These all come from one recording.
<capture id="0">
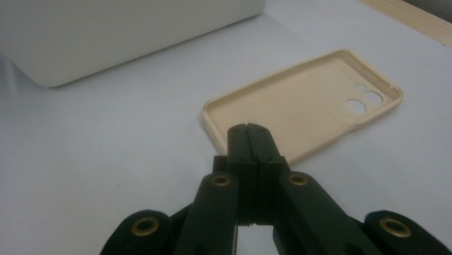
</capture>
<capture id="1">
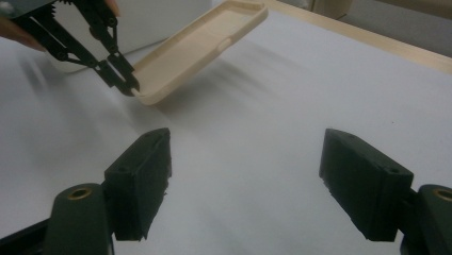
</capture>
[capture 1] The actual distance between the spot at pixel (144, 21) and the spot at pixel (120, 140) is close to 19.6 cm.
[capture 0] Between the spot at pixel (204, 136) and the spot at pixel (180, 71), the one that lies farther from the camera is the spot at pixel (180, 71).
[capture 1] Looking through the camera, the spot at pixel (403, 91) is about 28.2 cm away.
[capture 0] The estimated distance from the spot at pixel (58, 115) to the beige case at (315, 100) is 23.0 cm.
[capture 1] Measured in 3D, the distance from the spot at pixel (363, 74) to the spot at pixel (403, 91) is 5.2 cm.
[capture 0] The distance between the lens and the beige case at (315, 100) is 21.0 cm.
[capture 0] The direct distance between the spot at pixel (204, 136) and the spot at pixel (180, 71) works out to 8.0 cm.
